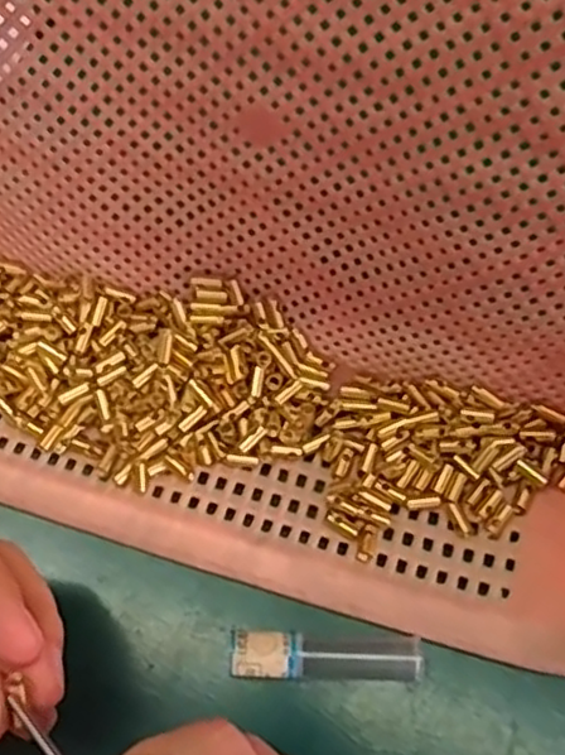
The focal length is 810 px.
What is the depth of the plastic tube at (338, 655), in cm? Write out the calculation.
Edge pixels: (230, 653), (424, 661)
Physical size ≈ 5.6 cm
Apparent size = √((424 - 230)² + (661 - 653)²) = 194 px
Distance from the camera = focal length · physical size / apparent size = 810 · 5.6 / 194 = 23.4 cm
